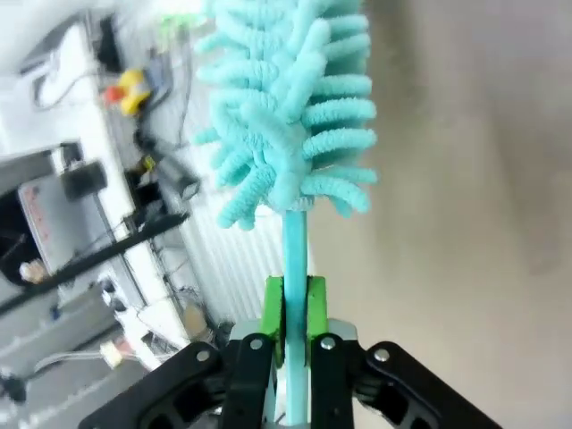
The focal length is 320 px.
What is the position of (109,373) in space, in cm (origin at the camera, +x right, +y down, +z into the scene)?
(-139.0, 120.2, 208.6)

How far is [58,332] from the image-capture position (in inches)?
71.83

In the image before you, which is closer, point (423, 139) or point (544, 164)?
point (544, 164)

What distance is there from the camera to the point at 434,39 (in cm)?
18.9

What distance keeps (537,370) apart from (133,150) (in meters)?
0.852

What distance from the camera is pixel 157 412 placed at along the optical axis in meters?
0.078

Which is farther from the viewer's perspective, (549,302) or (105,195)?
(105,195)

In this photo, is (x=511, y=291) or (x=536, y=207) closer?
(x=536, y=207)

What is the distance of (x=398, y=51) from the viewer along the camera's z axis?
21.0 cm

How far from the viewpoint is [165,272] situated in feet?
2.458

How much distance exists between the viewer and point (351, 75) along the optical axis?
10.6cm

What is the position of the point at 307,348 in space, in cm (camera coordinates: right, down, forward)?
(0.8, 4.8, 11.6)

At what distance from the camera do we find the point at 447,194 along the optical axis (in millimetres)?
231

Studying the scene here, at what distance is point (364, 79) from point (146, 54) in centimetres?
64.9

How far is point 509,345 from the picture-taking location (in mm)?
233

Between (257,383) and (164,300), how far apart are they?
76.6cm

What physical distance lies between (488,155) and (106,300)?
3.960 feet

